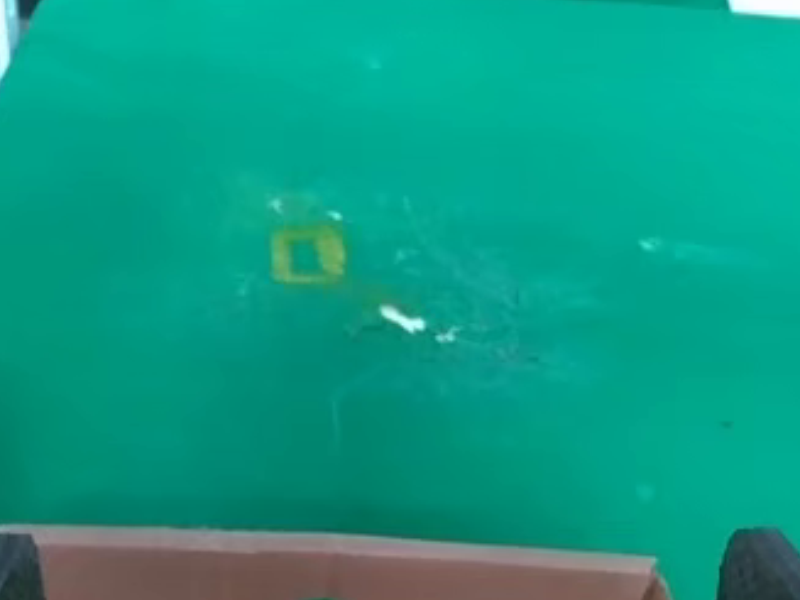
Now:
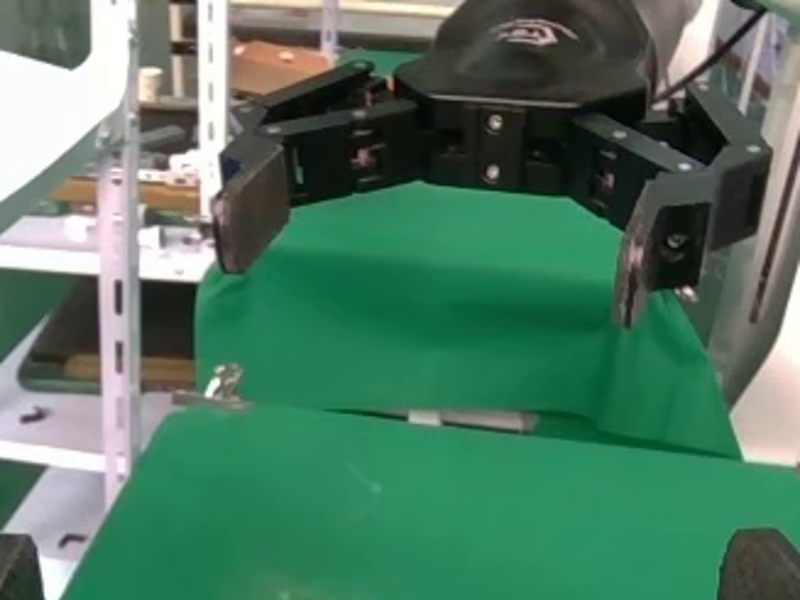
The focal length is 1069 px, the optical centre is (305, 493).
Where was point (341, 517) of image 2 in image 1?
[334, 100]
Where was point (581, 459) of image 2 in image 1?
[641, 21]
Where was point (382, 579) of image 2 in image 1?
[414, 174]
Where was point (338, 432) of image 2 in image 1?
out of view
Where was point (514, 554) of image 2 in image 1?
[590, 136]
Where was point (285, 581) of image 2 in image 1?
[272, 184]
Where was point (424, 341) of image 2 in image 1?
out of view
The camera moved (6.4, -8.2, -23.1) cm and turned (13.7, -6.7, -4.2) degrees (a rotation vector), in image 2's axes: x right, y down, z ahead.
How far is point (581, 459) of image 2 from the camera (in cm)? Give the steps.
Match in image 1: (641, 21)
Lens distortion: small
Corrected for the turn = (641, 21) rotated by (-13.7, 6.7, 4.2) degrees = (779, 317)
Shift in x = 779 − 581 = 198 px
Pixels from centre = 779 − 305 = 474 px
Depth = (focal length × move right − pixels from centre × move ahead) ÷ shift = (1069 × 6.4 − 474 × (-23.1)) ÷ 198 = (6841.6 − (-10949.4)) ÷ 198 = 17791 ÷ 198 = 89.9 cm
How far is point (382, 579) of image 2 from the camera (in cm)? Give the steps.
Match in image 1: (414, 174)
Lens distortion: small
Corrected for the turn = (414, 174) rotated by (-13.7, 6.7, 4.2) degrees = (549, 448)
Shift in x = 549 − 382 = 167 px
Pixels from centre = 549 − 305 = 244 px
Depth = (focal length × move right − pixels from centre × move ahead) ÷ shift = (1069 × 6.4 − 244 × (-23.1)) ÷ 167 = (6841.6 − (-5636.4)) ÷ 167 = 12478 ÷ 167 = 74.7 cm
